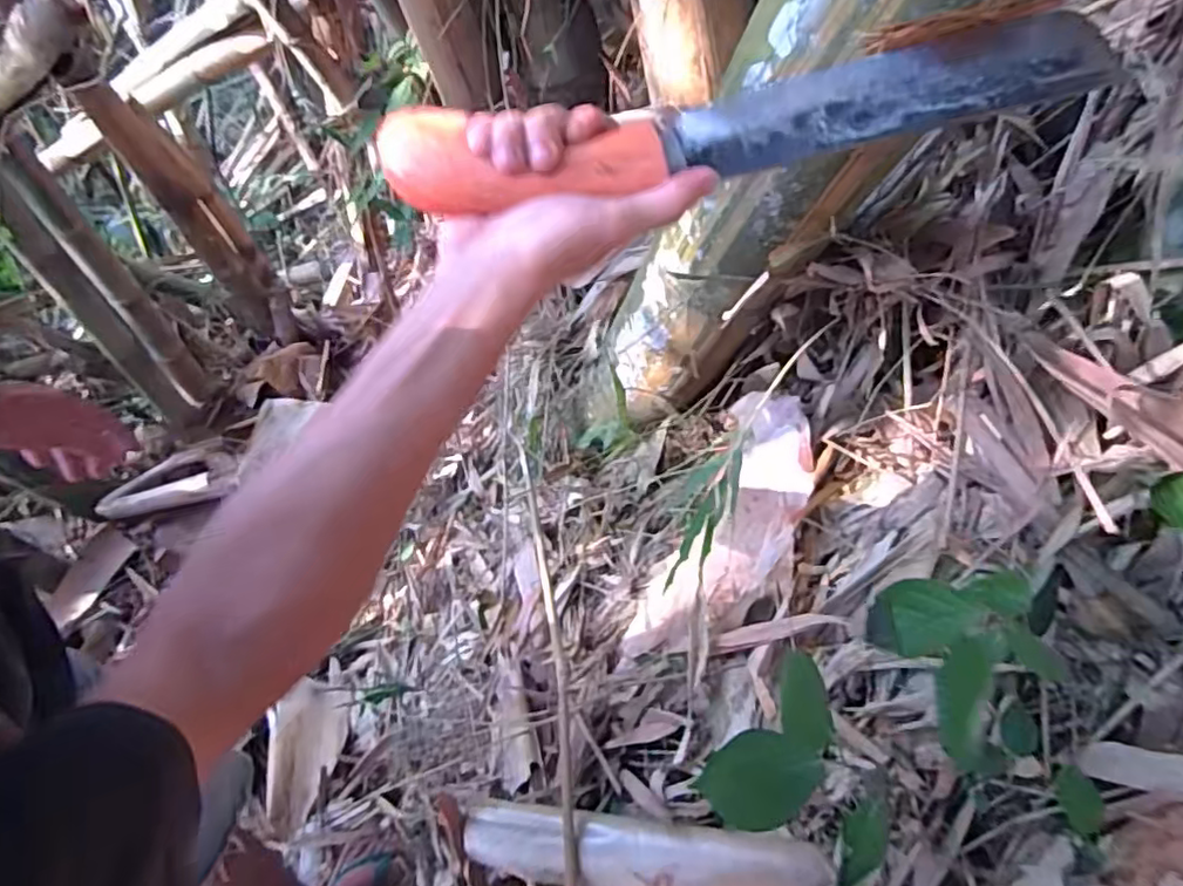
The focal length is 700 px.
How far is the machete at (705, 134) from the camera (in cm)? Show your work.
Opposite edges: (380, 171), (1119, 60)
Actual size ≈ 39.9 cm
Apparent size = sqrt((1119 - 380)^2 + (171 - 60)^2) = 747 px
Distance from the camera = focal length * actual size / apparent size = 700 * 39.9 / 747 = 37.4 cm
